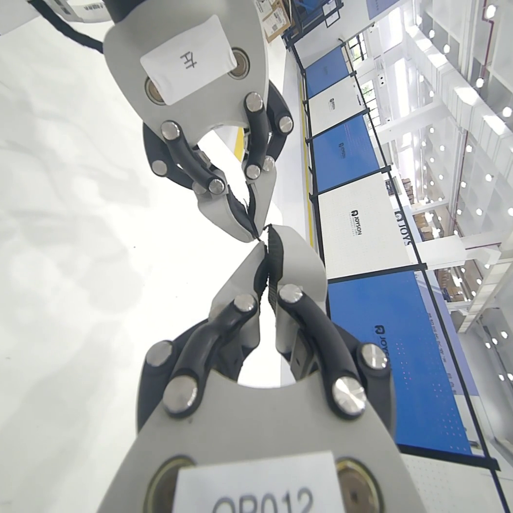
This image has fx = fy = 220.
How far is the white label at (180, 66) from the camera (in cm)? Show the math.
True span ≈ 3.9 cm
Edges: (153, 82), (227, 39)
Apparent span = sqrt((227 - 153)^2 + (82 - 39)^2) = 86 px
Depth = focal length * true span / apparent span = 220 * 3.9 / 86 = 10.0 cm
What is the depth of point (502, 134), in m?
3.941
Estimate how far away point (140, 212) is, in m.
0.301
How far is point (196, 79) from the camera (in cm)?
10.2
